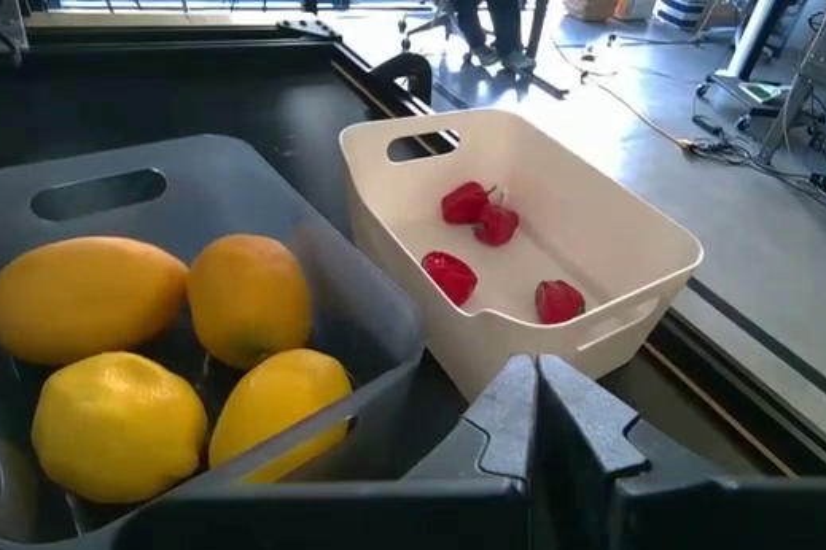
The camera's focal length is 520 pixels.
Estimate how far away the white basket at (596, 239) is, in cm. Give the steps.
Actual span ≈ 21.3 cm
Edge pixels: (344, 155), (634, 353)
Span in the image = √((634 - 344)² + (353 - 155)²) = 351 px
Distance = focal length · actual span / span in the image = 520 · 21.3 / 351 = 31.6 cm
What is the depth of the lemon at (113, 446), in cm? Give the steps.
Actual span ≈ 5.3 cm
Edge pixels: (99, 500), (138, 356)
Span in the image = √((138 - 99)² + (500 - 356)²) = 149 px
Distance = focal length · actual span / span in the image = 520 · 5.3 / 149 = 18.5 cm
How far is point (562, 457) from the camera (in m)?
0.08
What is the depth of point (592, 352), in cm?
26.0
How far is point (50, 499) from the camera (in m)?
0.20
